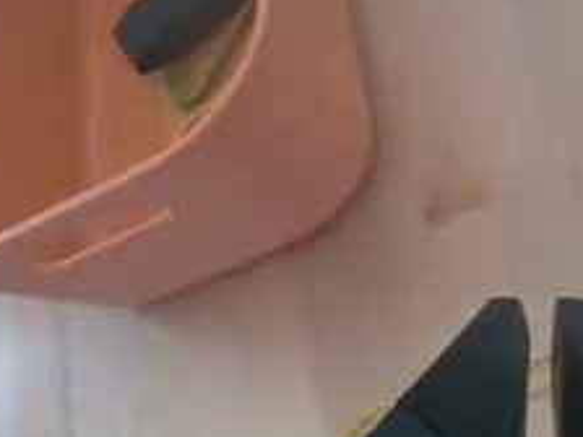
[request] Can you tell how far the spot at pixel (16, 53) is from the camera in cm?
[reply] 33.3
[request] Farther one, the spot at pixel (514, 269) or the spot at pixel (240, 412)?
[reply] spot at pixel (240, 412)
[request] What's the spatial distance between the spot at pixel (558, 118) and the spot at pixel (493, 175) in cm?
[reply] 2.5
